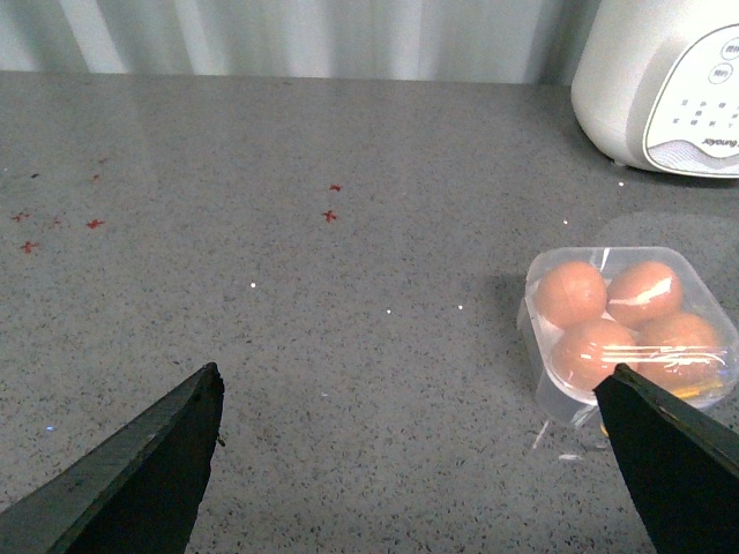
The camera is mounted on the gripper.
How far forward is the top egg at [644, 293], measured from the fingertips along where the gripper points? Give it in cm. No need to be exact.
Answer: 16 centimetres
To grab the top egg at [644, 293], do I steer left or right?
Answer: right
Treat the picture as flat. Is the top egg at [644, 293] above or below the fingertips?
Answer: above
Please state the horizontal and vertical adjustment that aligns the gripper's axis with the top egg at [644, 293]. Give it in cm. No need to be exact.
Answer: 16 centimetres right / 7 centimetres down
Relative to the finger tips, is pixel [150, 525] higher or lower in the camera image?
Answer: lower
